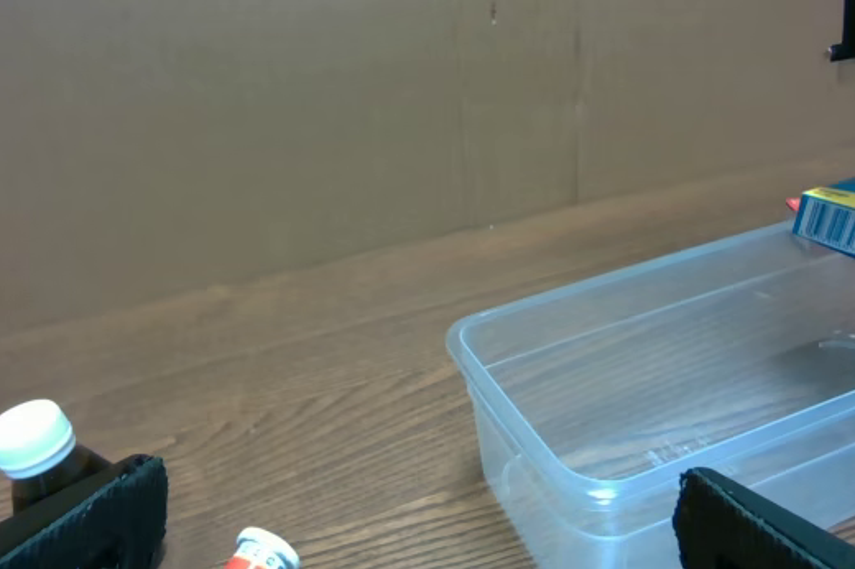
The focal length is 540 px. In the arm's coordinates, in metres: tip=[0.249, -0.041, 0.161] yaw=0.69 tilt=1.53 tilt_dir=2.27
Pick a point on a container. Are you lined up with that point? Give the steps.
Container: pixel (737, 359)
Spot straight below the gripper: below the picture
Gap right in the picture ≈ 0.200 m
Gap up in the picture ≈ 0.234 m
Picture right, in the arm's axes = (cos(yaw), sin(yaw)) = (cos(0.69), sin(0.69)) = (0.771, 0.637)
Picture up, in the arm's axes = (-sin(yaw), cos(yaw)) = (-0.637, 0.771)
Move = gap right · picture right + gap up · picture up = 0.200 · (0.771, 0.637) + 0.234 · (-0.637, 0.771) = (0.005, 0.308) m
New position = tip + move = (0.249, -0.041) + (0.005, 0.308) = (0.254, 0.267) m
Length of the move = √(0.005² + 0.308²) = 0.308 m
Lined up (within 0.02 m)? 0.308 ≥ 0.02, so no
